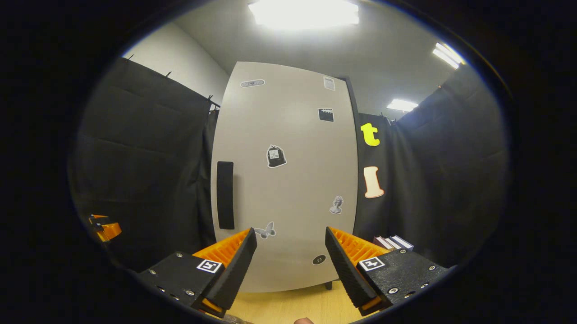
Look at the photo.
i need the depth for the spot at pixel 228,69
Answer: Depth: 68.4 inches.
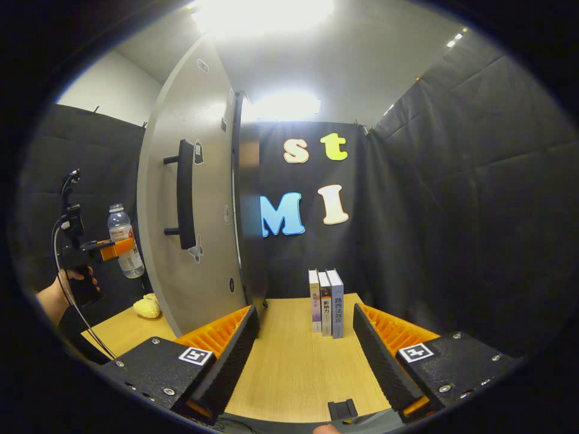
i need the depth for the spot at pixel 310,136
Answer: Depth: 51.8 inches.
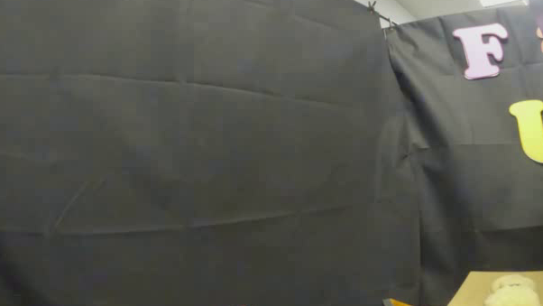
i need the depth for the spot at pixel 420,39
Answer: Depth: 49.0 inches.
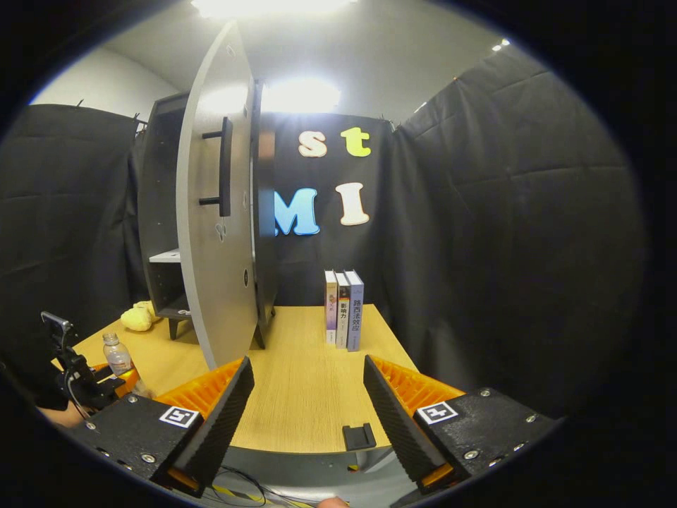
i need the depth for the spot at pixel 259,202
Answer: Depth: 20.8 inches.
